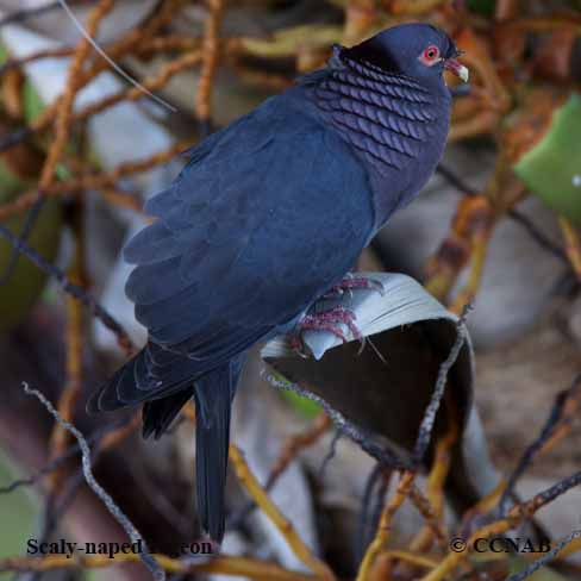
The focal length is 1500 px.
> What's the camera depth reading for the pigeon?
34.6 inches
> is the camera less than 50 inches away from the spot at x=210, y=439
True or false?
True
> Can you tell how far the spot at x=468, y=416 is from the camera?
34.9 inches
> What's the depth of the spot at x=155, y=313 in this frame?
34.2 inches
